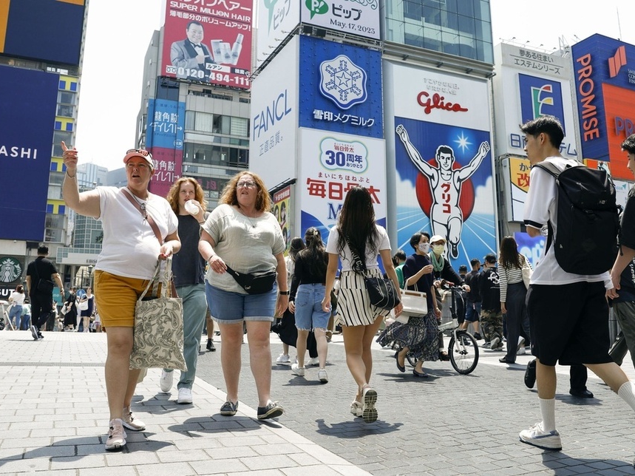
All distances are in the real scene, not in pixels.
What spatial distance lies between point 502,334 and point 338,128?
926 inches

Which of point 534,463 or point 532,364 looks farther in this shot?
point 532,364

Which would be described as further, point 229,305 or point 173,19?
point 173,19

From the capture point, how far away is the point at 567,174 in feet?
10.1

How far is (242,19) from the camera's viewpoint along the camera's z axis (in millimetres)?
61680

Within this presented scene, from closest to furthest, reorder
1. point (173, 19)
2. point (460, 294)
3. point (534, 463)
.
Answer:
1. point (534, 463)
2. point (460, 294)
3. point (173, 19)

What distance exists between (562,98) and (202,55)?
3909cm

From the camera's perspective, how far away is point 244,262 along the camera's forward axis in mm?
3840

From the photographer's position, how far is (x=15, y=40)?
47767 mm

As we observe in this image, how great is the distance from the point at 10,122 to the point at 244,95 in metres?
27.1

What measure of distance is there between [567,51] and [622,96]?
6026mm

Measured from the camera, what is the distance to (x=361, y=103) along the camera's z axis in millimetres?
32691

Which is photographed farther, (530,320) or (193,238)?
(193,238)

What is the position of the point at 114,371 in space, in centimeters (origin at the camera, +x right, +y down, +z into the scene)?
(-120, 79, 312)

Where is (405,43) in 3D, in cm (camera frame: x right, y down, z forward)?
(601, -1327, 3629)

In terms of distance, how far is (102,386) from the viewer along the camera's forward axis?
5027mm

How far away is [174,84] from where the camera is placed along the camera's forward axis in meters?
60.5

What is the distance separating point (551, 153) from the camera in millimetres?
3368

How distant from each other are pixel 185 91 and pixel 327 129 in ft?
115

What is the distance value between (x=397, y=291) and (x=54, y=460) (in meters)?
2.67

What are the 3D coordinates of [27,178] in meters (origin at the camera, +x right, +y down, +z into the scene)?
(-24.19, -4.97, 43.93)

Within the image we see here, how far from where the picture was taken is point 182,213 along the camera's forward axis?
493cm

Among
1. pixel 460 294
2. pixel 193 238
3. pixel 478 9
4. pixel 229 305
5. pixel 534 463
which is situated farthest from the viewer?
pixel 478 9
